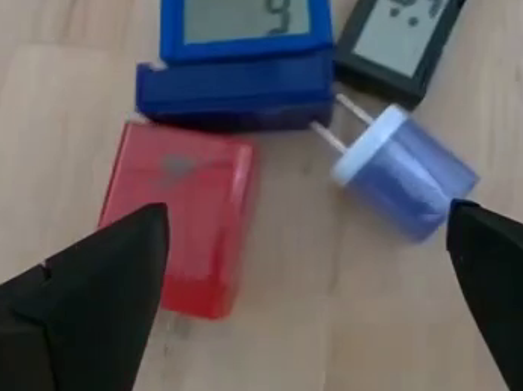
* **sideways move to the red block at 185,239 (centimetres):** 3.3 left
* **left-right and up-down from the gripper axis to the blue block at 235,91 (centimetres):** 1.8 left, 1.7 up
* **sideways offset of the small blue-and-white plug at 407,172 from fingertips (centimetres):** 3.3 right
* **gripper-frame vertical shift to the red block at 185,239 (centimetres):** 2.4 down
